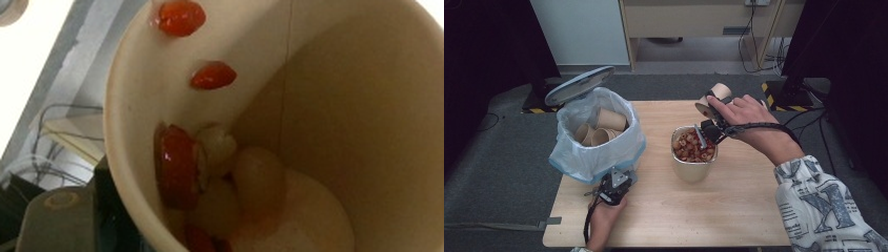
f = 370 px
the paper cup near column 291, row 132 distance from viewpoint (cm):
16
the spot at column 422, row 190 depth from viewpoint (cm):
9
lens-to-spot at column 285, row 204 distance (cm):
15
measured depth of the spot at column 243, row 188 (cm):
14
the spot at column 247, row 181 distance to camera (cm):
14
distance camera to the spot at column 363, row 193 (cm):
13
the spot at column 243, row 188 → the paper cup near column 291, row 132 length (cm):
4
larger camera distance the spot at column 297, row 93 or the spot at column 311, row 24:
spot at column 297, row 93
